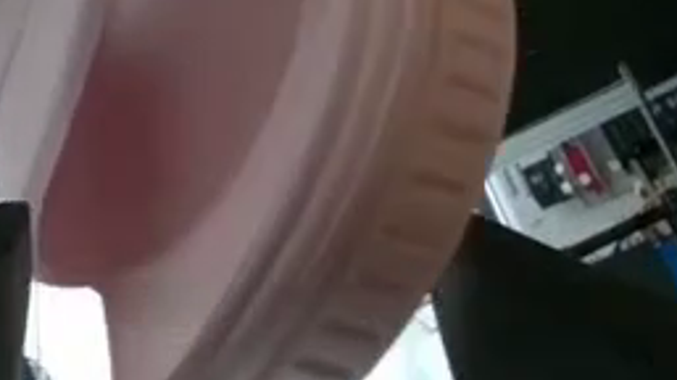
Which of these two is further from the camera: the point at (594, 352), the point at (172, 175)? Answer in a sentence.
It's the point at (172, 175).
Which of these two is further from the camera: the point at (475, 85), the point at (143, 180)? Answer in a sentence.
It's the point at (143, 180).
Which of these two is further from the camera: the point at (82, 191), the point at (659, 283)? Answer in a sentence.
It's the point at (659, 283).
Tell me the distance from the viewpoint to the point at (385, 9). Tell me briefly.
9.9 cm, roughly.
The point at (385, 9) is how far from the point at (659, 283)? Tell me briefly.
About 307.9 cm apart.
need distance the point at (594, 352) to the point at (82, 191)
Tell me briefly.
Roughly 7.9 cm in a straight line.
